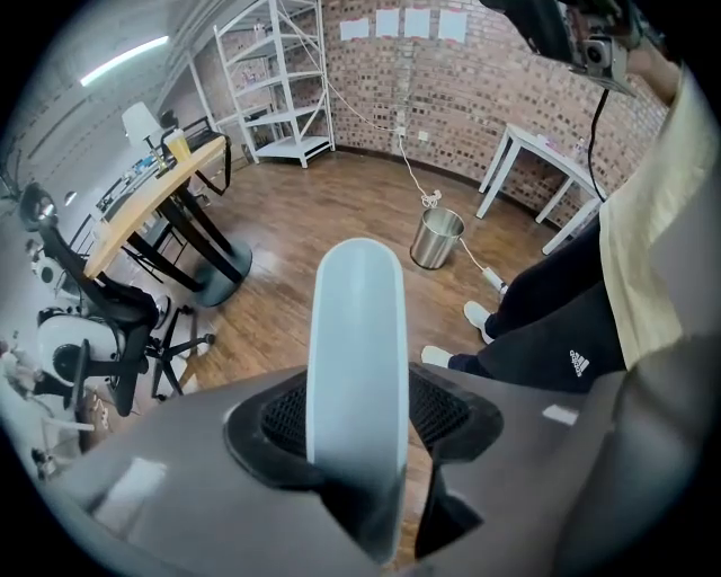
Query: For this image, determine the depth of the trash can at (435, 237). No need to be exact. Tell me briefly.
Result: Maybe 784mm.
Query: Need to know if point (233, 150) is further from the camera than point (465, 247).
Result: Yes
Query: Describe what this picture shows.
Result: A fisheye view of a room with a wooden floor and a brick wall, showing a metal bin, white shelves, tables, an office chair and a person standing on the right, with part of a gripper in front.
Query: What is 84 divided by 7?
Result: It's 12.
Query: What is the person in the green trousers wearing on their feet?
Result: The trousers are black, not green, and the person is wearing white shoes.
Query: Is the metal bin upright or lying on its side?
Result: The metal bin is standing upright on the floor.
